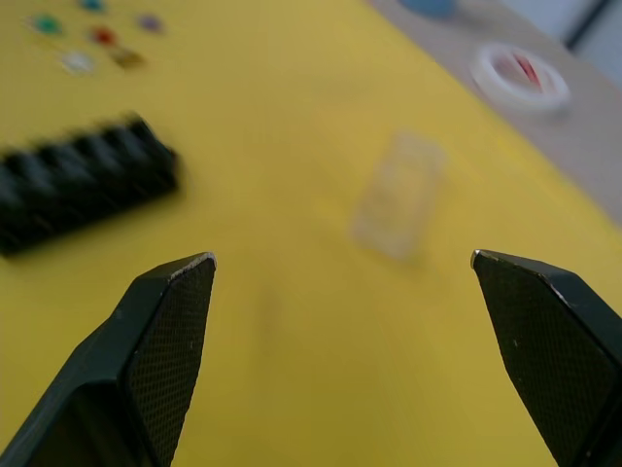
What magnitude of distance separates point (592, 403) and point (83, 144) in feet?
0.748

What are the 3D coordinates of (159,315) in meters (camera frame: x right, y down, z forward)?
(-0.027, 0.015, 0.066)

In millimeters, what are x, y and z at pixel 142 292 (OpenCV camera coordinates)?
(-31, 11, 70)

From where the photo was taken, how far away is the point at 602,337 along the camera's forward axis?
0.060m

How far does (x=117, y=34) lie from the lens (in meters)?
0.305

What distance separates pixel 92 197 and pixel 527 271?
0.636 ft

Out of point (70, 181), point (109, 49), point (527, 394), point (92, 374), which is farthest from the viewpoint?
point (109, 49)

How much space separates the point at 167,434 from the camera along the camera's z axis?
68mm

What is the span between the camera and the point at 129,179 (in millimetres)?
199

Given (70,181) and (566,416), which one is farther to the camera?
(70,181)

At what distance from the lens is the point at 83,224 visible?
0.192m

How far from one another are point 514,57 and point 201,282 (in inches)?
20.02

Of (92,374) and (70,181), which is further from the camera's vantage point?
(70,181)

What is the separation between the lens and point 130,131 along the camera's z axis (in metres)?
0.205

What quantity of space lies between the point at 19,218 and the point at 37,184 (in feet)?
0.058

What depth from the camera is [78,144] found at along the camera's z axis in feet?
0.646

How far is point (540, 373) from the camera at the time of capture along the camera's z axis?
0.239ft

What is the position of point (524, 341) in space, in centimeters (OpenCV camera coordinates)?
(4.4, 2.3, 7.9)

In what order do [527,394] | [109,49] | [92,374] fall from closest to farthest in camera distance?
1. [92,374]
2. [527,394]
3. [109,49]

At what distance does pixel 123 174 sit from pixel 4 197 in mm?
52

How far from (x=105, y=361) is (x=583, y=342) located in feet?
0.251

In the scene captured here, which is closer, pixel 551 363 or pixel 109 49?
pixel 551 363

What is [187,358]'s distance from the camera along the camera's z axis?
0.079 m
